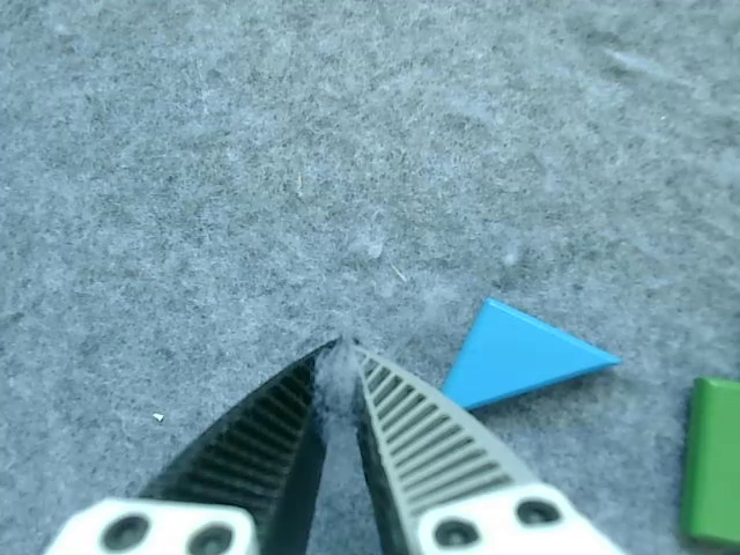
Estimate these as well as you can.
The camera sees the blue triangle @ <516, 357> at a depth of 125 mm.
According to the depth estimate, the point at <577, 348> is 123 mm from the camera.
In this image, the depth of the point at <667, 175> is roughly 134 mm.
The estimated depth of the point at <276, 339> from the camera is 148 mm.
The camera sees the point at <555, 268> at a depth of 136 mm.
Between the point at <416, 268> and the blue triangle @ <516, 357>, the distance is 36 mm.
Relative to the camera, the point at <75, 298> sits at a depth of 163 mm.
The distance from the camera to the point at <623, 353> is 130 mm.
